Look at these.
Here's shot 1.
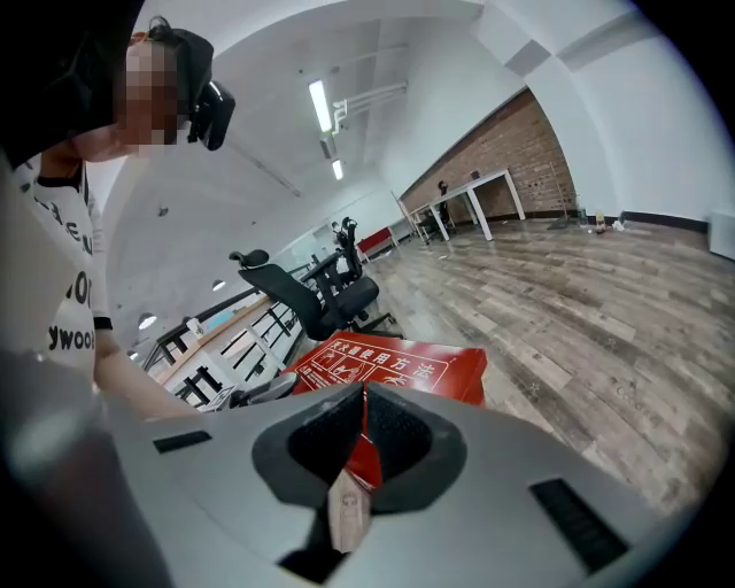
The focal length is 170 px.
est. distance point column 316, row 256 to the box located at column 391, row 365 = 586 cm
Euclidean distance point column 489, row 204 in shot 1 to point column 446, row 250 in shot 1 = 118 cm
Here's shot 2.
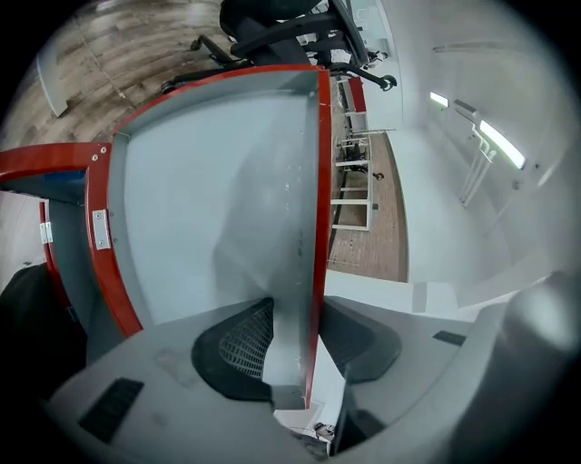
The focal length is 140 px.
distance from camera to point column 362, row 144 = 274 cm
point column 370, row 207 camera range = 202 cm
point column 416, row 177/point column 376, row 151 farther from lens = Point column 376, row 151
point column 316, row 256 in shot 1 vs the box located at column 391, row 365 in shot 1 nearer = The box located at column 391, row 365 in shot 1
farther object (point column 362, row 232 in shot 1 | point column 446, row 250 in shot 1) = Point column 362, row 232 in shot 1
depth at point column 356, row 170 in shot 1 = 525 cm
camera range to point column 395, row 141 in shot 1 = 340 cm
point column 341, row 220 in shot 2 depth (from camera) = 279 cm
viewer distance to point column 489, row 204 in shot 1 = 232 cm
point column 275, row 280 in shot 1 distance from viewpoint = 110 cm
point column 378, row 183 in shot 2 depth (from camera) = 294 cm
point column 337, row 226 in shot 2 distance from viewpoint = 271 cm
